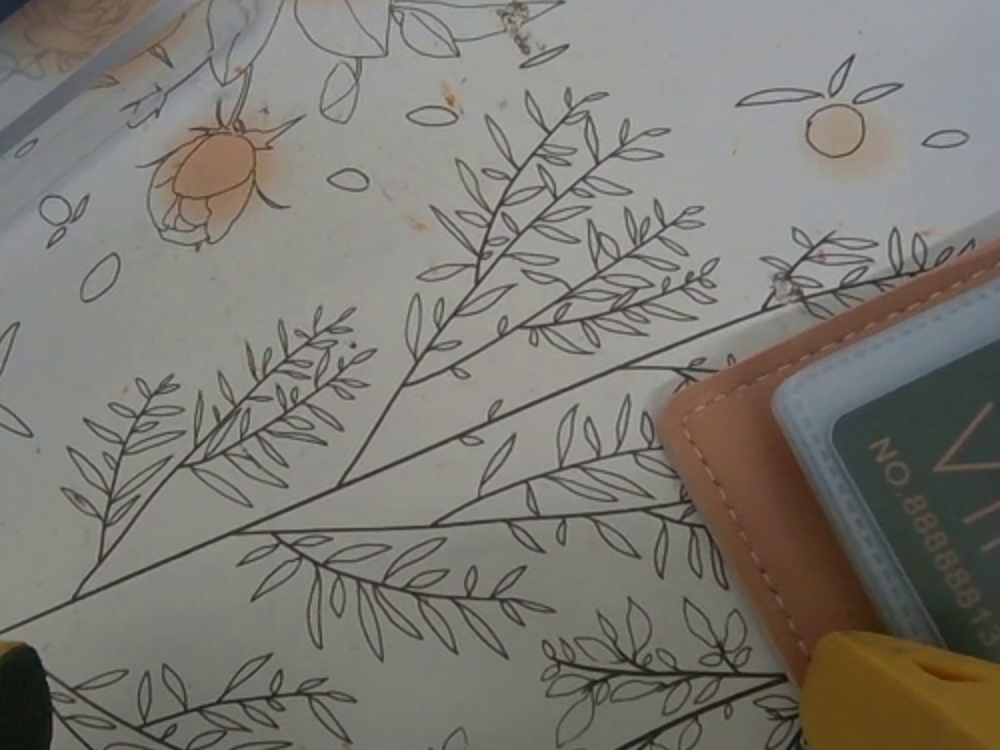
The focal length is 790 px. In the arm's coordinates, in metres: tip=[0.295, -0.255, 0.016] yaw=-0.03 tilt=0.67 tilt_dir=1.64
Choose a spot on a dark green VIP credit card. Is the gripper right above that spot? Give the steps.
Dark green VIP credit card: at (947, 455)
Where the gripper would land: (429, 667)
Error right in the image ≈ 0.063 m
Error up in the image ≈ 0.025 m
Image right, in the arm's axes = (cos(yaw), sin(yaw)) = (cos(-0.03), sin(-0.03)) = (1.000, -0.030)
Image up, in the arm's axes = (-sin(yaw), cos(yaw)) = (0.030, 1.000)
Move = error right · image right + error up · image up = 0.063 · (1.000, -0.030) + 0.025 · (0.030, 1.000) = (0.064, 0.023) m
Goal = tip + move = (0.295, -0.255) + (0.064, 0.023) = (0.359, -0.232) m
Length of the move = √(0.064² + 0.023²) = 0.068 m
Lined up (within 0.02 m)? 0.068 ≥ 0.02, so no
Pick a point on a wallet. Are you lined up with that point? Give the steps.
Wallet: at (721, 433)
Where the gripper would land: (429, 667)
Error right in the image ≈ 0.039 m
Error up in the image ≈ 0.029 m
Image right, in the arm's axes = (cos(yaw), sin(yaw)) = (cos(-0.03), sin(-0.03)) = (1.000, -0.030)
Image up, in the arm's axes = (-sin(yaw), cos(yaw)) = (0.030, 1.000)
Move = error right · image right + error up · image up = 0.039 · (1.000, -0.030) + 0.029 · (0.030, 1.000) = (0.040, 0.028) m
Goal = tip + move = (0.295, -0.255) + (0.040, 0.028) = (0.335, -0.227) m
Length of the move = √(0.040² + 0.028²) = 0.049 m
Lined up (within 0.02 m)? 0.049 ≥ 0.02, so no
